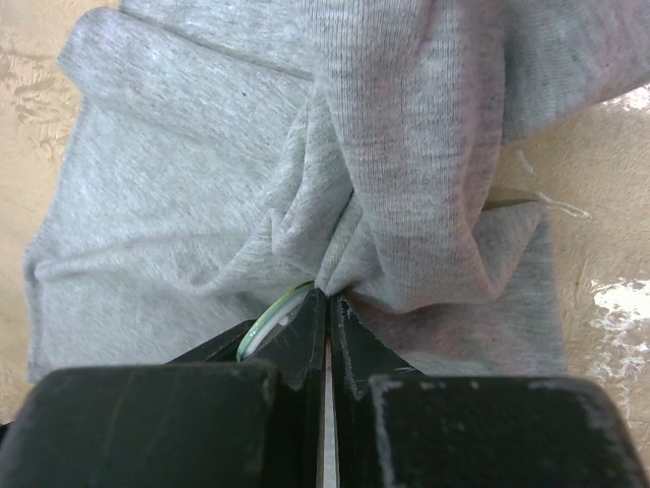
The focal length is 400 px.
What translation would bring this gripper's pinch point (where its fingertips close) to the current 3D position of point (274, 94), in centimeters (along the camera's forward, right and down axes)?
(0.4, -2.1, -7.8)

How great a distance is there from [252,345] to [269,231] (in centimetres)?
4.3

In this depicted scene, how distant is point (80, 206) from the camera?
0.766 ft

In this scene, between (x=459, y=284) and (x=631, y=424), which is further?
(x=631, y=424)

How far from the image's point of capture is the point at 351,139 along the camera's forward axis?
0.101m

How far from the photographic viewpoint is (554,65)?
4.33 inches

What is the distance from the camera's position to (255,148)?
0.166 metres

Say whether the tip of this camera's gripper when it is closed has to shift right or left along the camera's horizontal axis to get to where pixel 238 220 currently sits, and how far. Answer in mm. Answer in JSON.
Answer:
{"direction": "left", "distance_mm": 43}

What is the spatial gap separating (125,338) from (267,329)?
0.142m

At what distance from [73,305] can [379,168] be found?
0.236 m

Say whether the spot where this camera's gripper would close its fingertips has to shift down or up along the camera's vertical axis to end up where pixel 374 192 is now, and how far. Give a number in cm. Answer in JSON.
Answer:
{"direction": "up", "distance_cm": 3.3}

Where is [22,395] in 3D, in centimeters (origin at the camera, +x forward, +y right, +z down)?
(36.0, -28.3, 13.3)

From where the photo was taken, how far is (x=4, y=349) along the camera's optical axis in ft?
1.145

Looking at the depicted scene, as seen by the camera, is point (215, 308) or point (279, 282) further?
point (215, 308)

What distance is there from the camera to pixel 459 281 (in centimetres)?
11.8

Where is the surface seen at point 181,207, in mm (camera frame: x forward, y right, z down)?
(203, -77, -21)

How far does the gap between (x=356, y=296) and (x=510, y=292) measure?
55mm

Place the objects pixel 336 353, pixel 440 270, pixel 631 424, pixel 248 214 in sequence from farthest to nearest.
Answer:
pixel 248 214, pixel 631 424, pixel 440 270, pixel 336 353

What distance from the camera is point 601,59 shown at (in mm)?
105

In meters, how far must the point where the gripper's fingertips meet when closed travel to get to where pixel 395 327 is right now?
0.029

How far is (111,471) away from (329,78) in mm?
89

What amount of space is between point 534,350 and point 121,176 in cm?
21.6

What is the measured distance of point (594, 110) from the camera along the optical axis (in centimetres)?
12.0

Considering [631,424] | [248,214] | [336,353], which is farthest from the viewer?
[248,214]

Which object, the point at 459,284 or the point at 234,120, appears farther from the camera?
the point at 234,120

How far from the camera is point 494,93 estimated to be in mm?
110

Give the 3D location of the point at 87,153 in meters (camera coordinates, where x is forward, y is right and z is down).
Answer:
(0.224, -0.139, -0.055)
